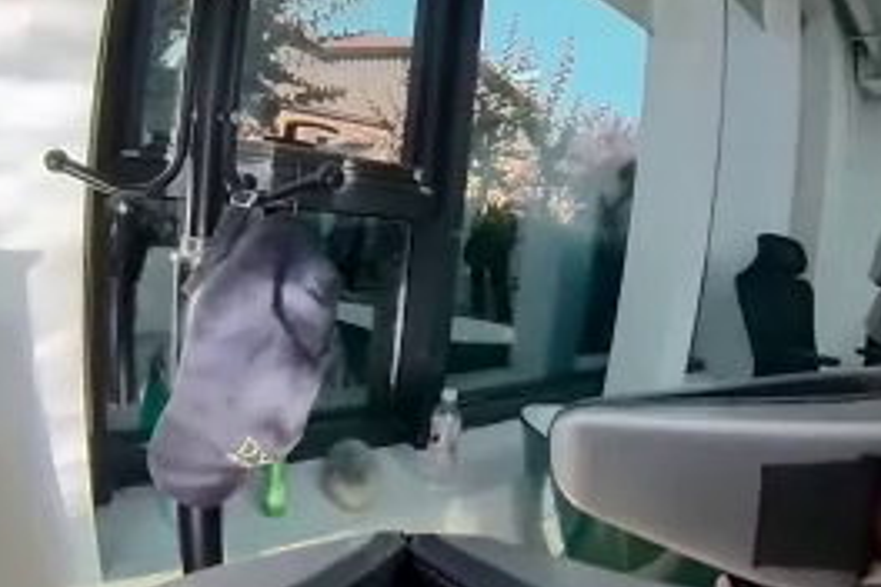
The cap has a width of 10.9 centimetres.
